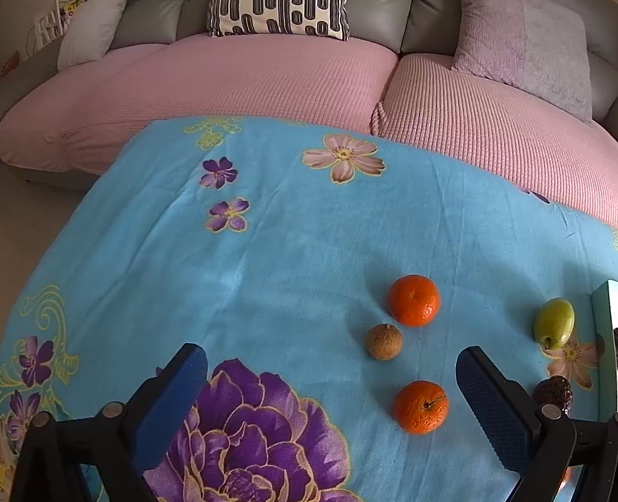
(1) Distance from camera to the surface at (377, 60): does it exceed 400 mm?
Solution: yes
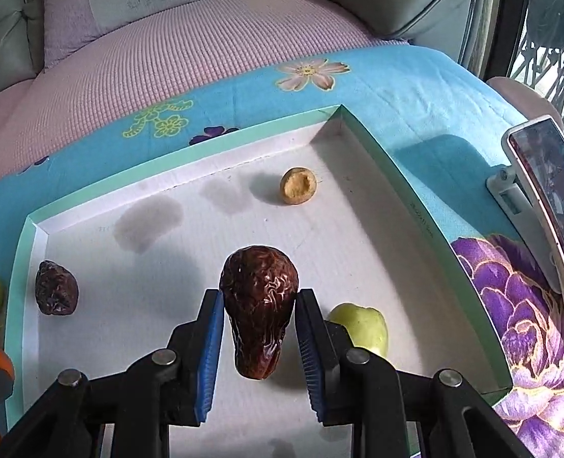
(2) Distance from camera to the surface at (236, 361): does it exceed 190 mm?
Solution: no
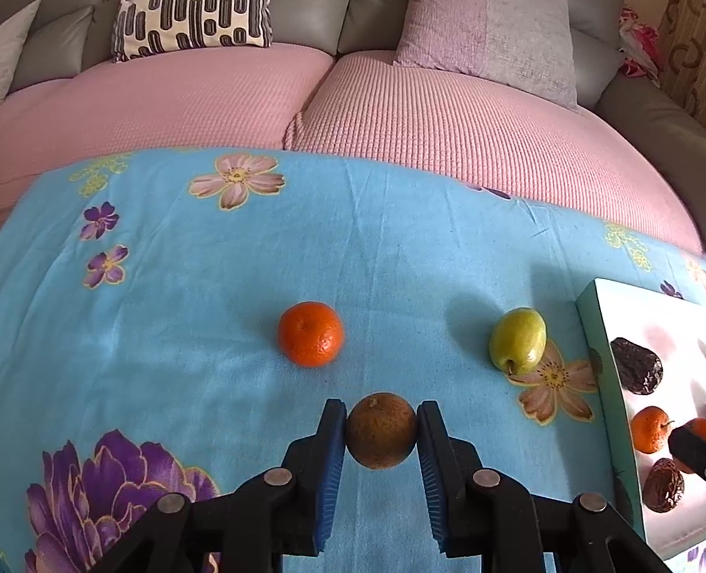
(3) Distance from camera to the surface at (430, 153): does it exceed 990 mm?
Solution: no
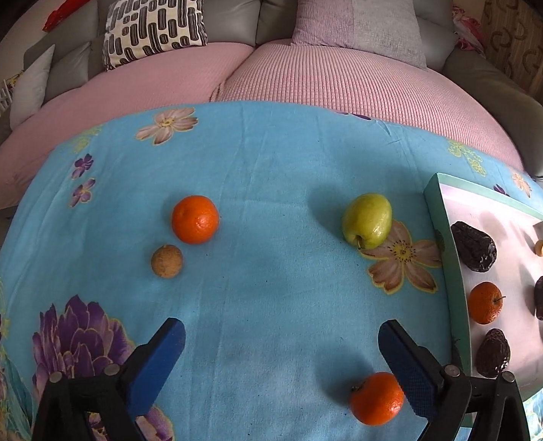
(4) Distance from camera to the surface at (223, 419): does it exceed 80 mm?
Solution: yes
